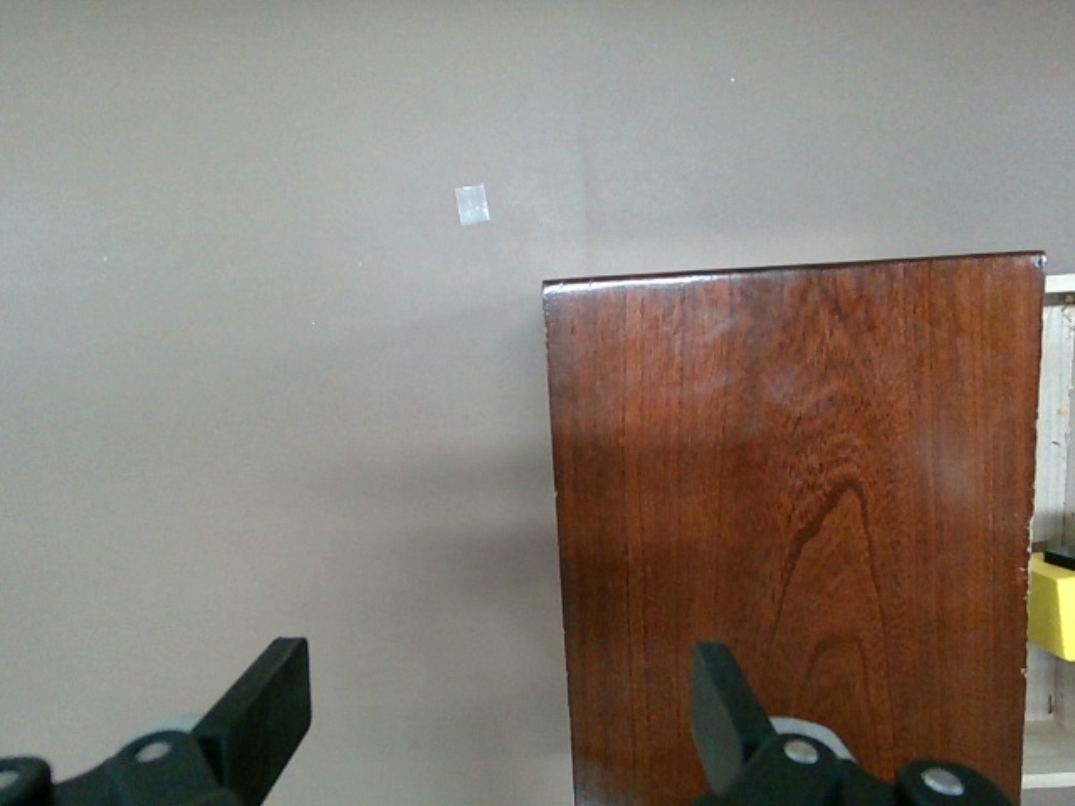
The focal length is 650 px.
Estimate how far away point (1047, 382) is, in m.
0.430
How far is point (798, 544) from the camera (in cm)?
35.3
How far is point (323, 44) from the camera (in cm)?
51.3
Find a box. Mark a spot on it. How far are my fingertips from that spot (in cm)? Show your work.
Where the fingertips would meet: at (501, 656), depth: about 16.4 cm
Box: at (788, 523), depth: about 35.1 cm
Forward = object depth - fingertip depth = 35.1 - 16.4 = 18.7 cm
Right of the fingertips: about 14.3 cm
Down from the fingertips: about -0.1 cm
Straight-line distance = sqrt(forward^2 + right^2 + down^2) = sqrt(18.7^2 + 14.3^2 + (-0.1)^2) = 23.5 cm
